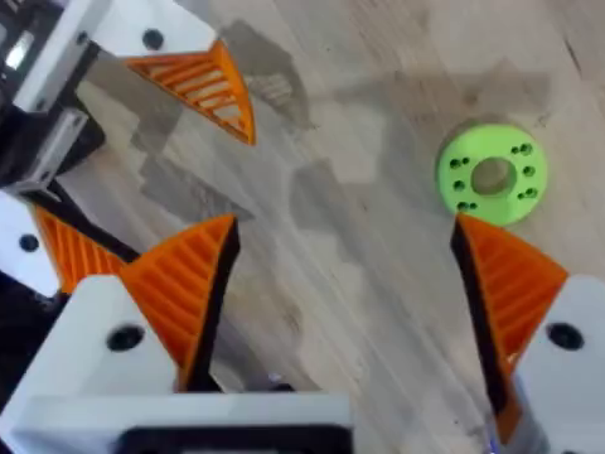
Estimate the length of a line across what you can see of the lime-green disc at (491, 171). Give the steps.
Physical size ≈ 9.0 cm
Edge pixels: (440, 156), (544, 187)
Apparent size = sqrt((544 - 440)^2 + (187 - 156)^2) = 109 px
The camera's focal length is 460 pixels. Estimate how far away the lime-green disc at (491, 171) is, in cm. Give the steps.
Depth = focal length * physical size / apparent size = 460 * 9.0 / 109 = 38.0 cm
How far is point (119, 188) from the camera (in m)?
0.437
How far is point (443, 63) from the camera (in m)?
0.381
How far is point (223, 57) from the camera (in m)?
0.240
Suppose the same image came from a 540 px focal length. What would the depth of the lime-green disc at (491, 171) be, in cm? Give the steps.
Depth = focal length * physical size / apparent size = 540 * 9.0 / 109 = 44.6 cm
